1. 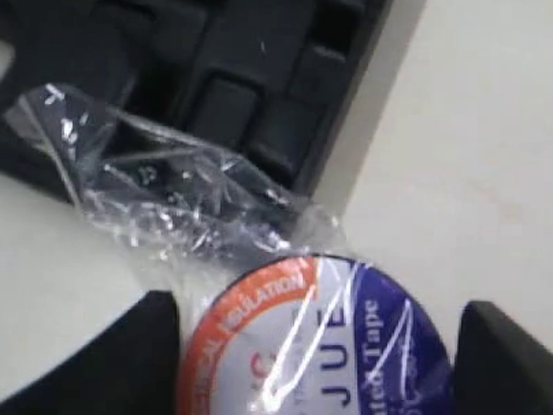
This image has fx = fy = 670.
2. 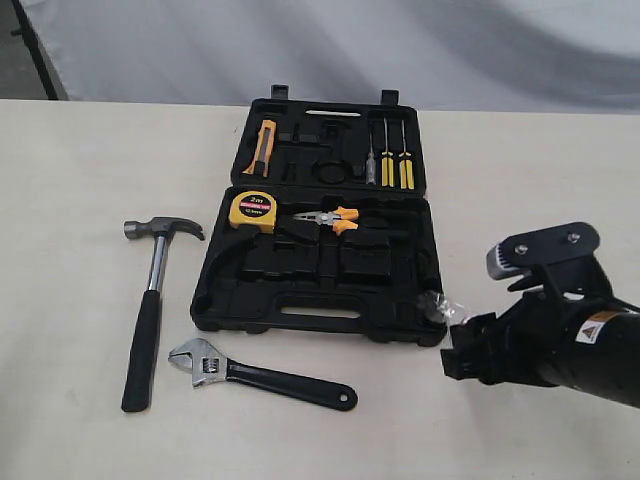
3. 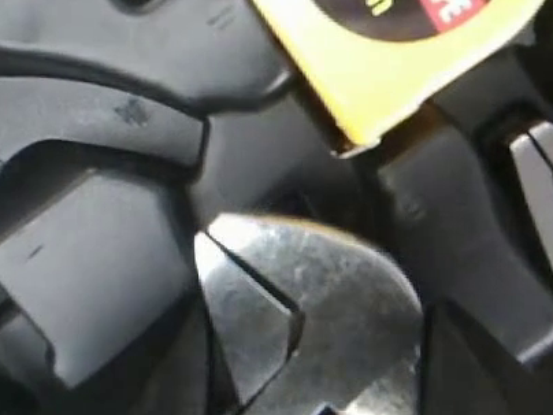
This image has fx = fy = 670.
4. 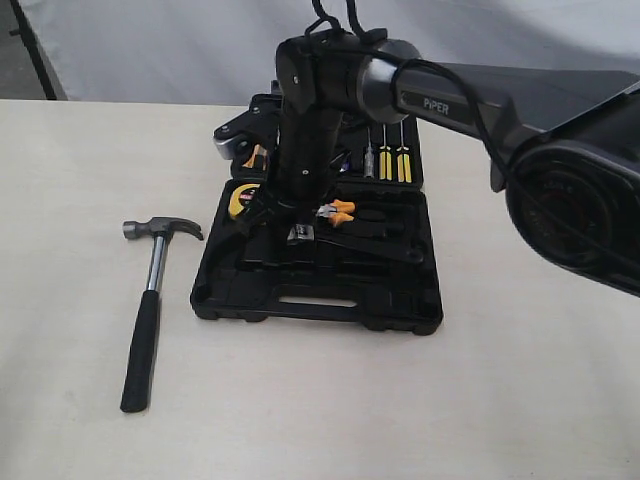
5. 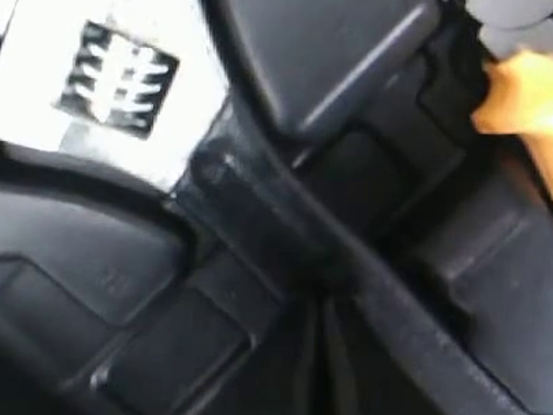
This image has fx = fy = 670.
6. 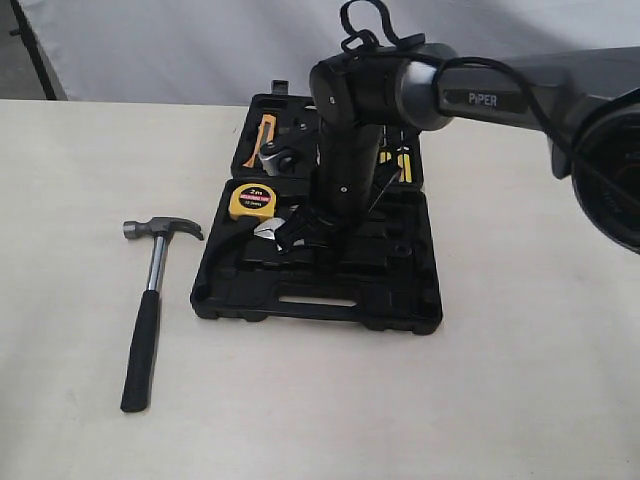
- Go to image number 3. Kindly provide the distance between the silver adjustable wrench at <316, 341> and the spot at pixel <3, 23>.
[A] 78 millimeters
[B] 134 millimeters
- [A]
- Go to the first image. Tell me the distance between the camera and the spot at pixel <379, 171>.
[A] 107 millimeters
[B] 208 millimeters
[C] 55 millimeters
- [B]
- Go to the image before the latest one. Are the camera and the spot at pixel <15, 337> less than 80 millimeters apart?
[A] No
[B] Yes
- [A]
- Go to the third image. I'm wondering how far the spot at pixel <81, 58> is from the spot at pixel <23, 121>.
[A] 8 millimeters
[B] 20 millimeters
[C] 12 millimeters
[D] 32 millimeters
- [D]
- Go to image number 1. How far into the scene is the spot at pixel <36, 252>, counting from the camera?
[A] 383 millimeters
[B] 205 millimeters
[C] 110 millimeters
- [B]
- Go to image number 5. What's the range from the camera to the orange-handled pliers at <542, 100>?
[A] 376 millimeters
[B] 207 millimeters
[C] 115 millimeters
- [C]
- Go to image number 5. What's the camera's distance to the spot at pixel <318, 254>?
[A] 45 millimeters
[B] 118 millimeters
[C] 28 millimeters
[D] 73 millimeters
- [B]
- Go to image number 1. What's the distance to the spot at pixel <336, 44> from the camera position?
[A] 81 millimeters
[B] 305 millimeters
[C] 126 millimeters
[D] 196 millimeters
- [D]
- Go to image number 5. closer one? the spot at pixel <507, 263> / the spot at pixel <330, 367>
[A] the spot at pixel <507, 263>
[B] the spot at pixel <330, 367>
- [B]
